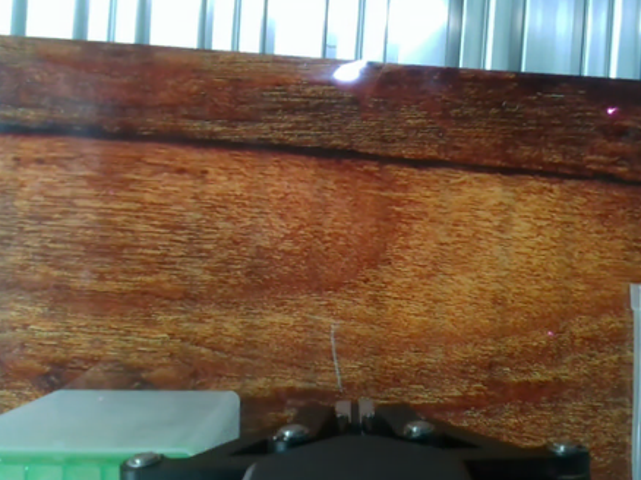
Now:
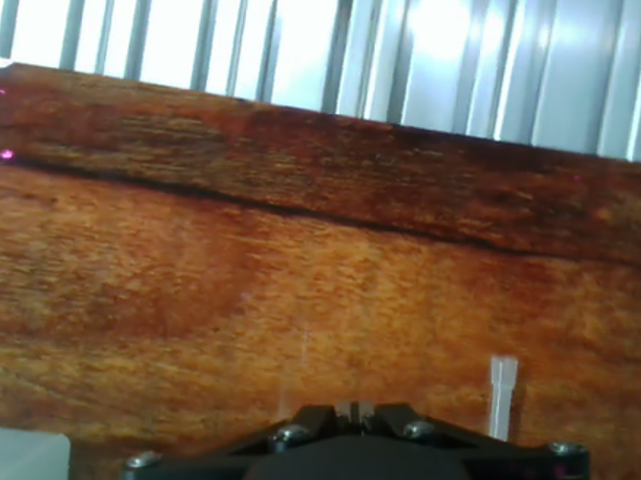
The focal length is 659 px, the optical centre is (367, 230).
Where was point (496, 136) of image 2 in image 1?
[613, 75]
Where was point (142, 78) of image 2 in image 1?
[276, 51]
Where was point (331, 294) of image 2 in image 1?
[470, 238]
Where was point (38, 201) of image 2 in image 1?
[190, 174]
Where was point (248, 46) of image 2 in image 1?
[372, 12]
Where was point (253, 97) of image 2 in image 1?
[381, 59]
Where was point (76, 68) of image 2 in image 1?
[213, 47]
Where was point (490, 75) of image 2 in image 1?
[602, 18]
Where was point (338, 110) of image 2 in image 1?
[462, 64]
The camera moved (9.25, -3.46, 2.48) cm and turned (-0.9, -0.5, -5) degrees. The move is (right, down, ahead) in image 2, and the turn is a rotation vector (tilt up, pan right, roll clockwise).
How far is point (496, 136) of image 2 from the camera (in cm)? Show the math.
Same point in image 1: (613, 75)
Lens distortion: small
Without the rotation = (613, 75) rotated by (0.9, 0.5, 5) degrees = (634, 86)
Shift in x = 634 - 496 = 138 px
Pixels from centre = 634 - 367 = 267 px
Depth = (focal length × move right - pixels from centre × move ahead) / shift = (659 × 9.25 - 267 × 2.48) / 138 = (6095.75 - 662.16) / 138 = 5433.59 / 138 = 39.4 cm
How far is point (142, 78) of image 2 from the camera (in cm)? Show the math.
Same point in image 1: (276, 51)
Lens distortion: small
Without the rotation = (276, 51) rotated by (0.9, 0.5, 5) degrees = (298, 33)
Shift in x = 298 - 142 = 156 px
Pixels from centre = 298 - 367 = -69 px
Depth = (focal length × move right - pixels from centre × move ahead) / shift = (659 × 9.25 - (-69) × 2.48) / 156 = (6095.75 - (-171.12)) / 156 = 6266.87 / 156 = 40.2 cm
